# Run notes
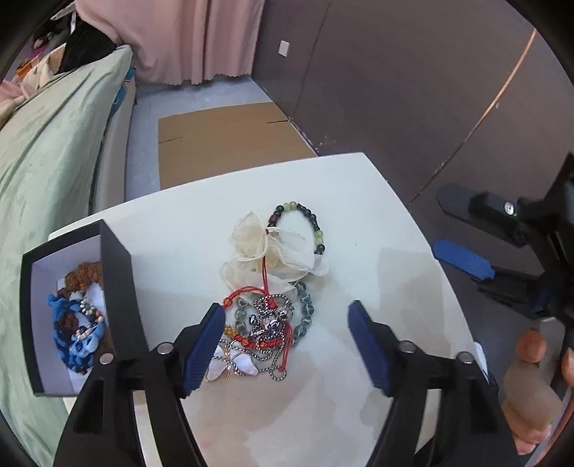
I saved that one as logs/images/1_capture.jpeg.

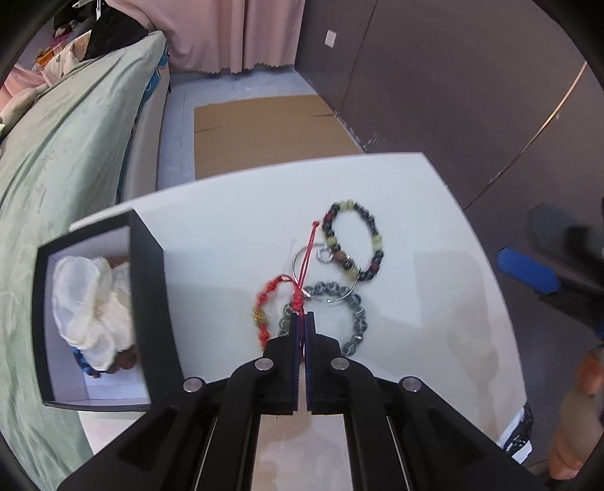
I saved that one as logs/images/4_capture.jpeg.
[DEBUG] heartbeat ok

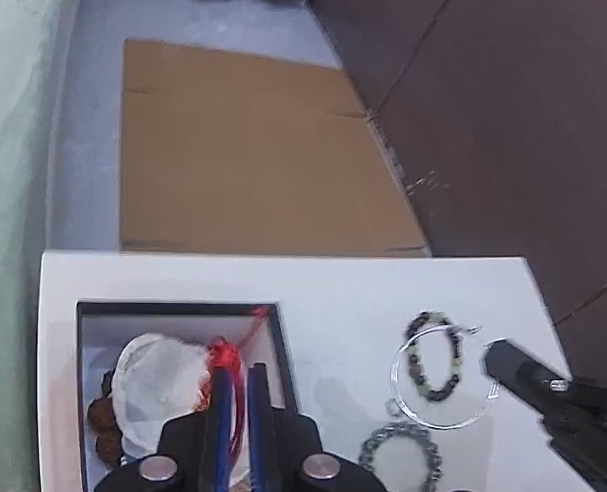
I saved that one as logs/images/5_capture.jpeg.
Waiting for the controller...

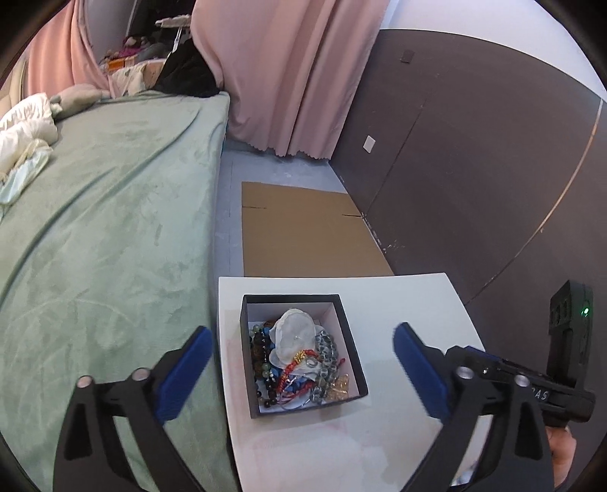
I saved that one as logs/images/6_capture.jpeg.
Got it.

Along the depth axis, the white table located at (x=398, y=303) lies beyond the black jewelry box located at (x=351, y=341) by 0.13 m.
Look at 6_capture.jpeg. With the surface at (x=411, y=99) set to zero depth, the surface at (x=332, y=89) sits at 0.34 m.
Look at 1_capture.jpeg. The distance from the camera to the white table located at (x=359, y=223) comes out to 0.23 m.
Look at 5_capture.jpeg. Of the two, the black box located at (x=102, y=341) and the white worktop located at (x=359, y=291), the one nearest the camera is the black box.
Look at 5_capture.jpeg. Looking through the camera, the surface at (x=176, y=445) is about 0.09 m away.
